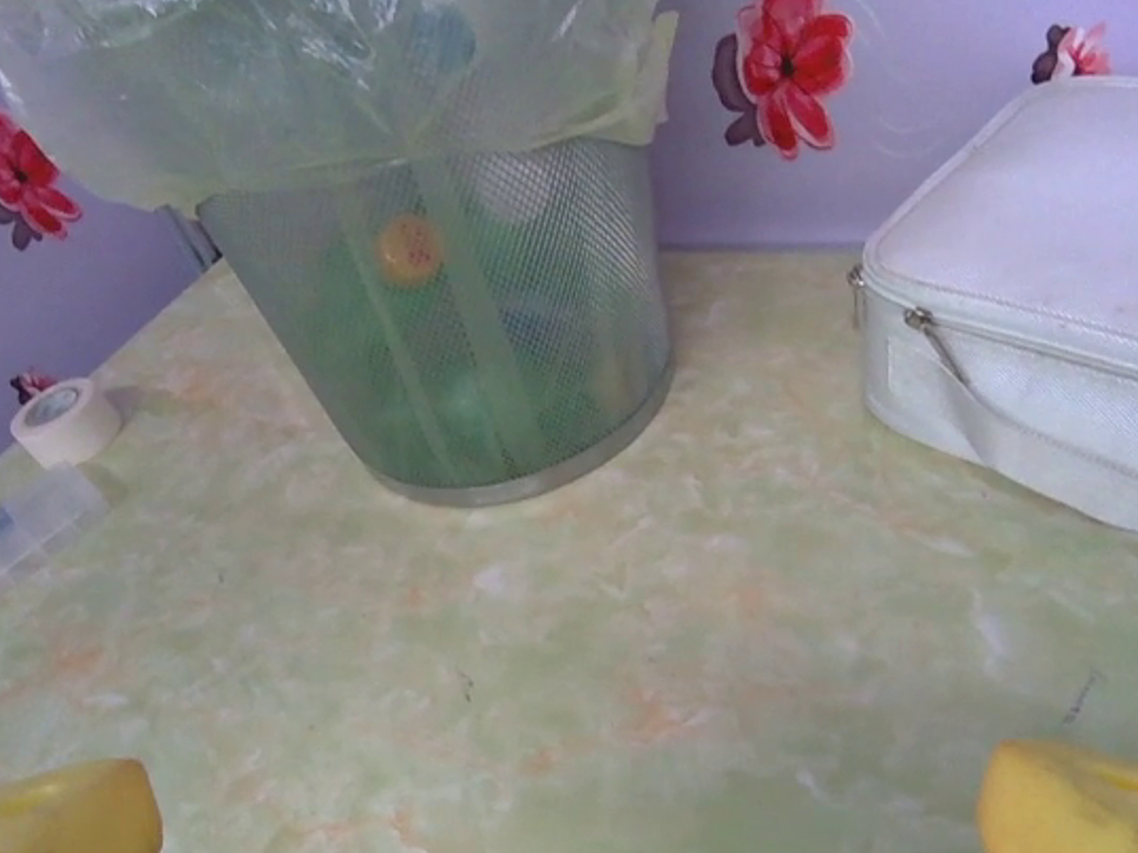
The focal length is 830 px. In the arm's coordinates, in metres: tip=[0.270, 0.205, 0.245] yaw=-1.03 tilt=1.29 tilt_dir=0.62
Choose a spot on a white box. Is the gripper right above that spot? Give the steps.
White box: at (1073, 320)
Spot straight below the gripper: below the image
Gap right in the image ~ 0.174 m
Gap up in the image ~ 0.229 m
Image right, in the arm's axes = (cos(yaw), sin(yaw)) = (cos(-1.03), sin(-1.03)) = (0.515, -0.857)
Image up, in the arm's axes = (-sin(yaw), cos(yaw)) = (0.857, 0.515)
Move = gap right * image right + gap up * image up = 0.174 * (0.515, -0.857) + 0.229 * (0.857, 0.515) = (0.286, -0.031) m
Target = tip + move = (0.270, 0.205) + (0.286, -0.031) = (0.556, 0.174) m
Length of the move = sqrt(0.286**2 + (-0.031)**2) = 0.288 m
Lined up (within 0.02 m)? 0.288 >= 0.02, so no
